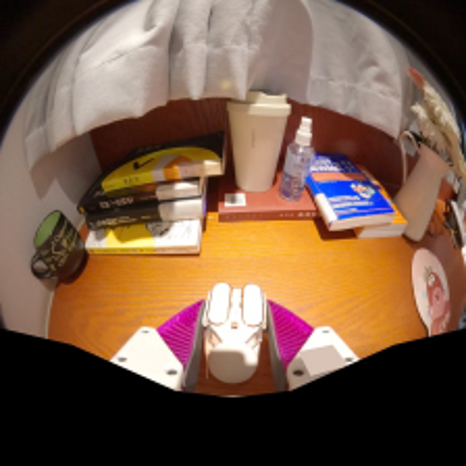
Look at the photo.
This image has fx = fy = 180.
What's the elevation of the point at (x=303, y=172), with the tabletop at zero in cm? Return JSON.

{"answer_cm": 8.2}

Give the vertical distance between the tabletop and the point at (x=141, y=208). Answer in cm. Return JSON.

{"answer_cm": 5.4}

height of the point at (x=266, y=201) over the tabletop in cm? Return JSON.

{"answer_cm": 2.5}

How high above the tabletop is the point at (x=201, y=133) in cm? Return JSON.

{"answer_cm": 9.5}

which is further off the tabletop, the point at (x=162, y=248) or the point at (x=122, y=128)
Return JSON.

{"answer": "point at (x=122, y=128)"}

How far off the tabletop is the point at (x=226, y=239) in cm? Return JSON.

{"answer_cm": 0.0}

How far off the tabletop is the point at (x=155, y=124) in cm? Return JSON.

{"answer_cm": 13.0}

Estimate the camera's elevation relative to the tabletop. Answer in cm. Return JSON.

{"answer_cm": 20.5}

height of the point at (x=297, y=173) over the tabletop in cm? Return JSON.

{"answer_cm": 7.8}

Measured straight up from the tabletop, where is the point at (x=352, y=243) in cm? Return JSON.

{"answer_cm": 0.0}

